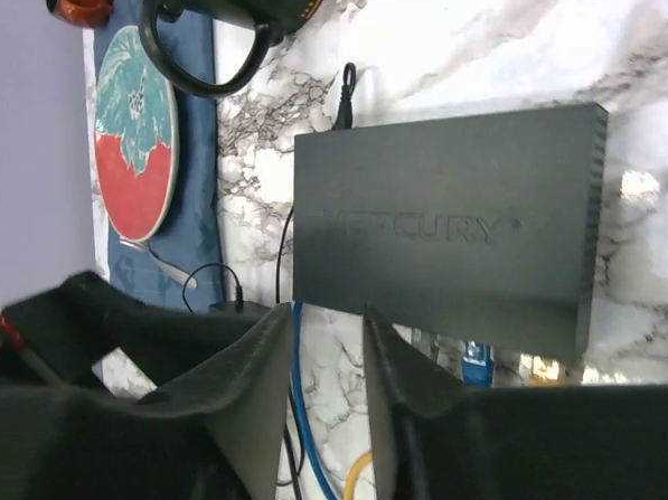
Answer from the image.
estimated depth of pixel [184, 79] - 25 centimetres.
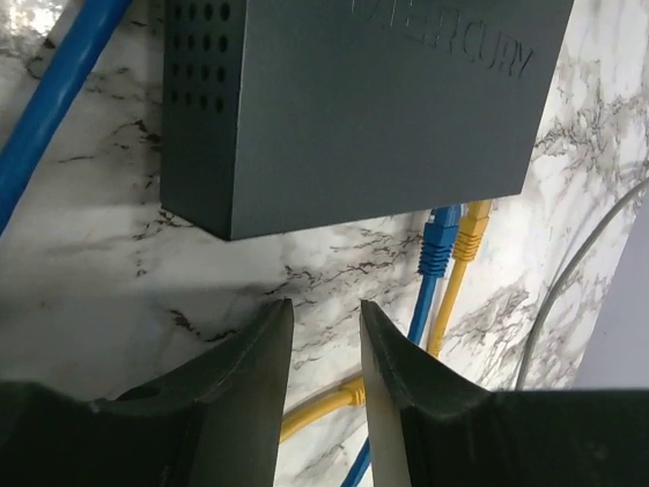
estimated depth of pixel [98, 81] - 9 centimetres.
